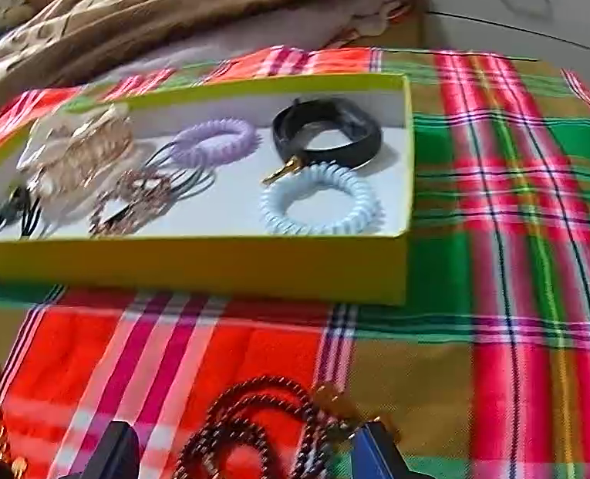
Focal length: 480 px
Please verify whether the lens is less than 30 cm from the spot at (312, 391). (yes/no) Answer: yes
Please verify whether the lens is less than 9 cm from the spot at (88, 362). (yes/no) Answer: no
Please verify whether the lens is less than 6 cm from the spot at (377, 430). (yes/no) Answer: no
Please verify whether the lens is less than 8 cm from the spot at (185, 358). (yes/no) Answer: no
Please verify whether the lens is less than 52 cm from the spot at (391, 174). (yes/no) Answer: yes
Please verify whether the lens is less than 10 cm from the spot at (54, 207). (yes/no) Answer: no
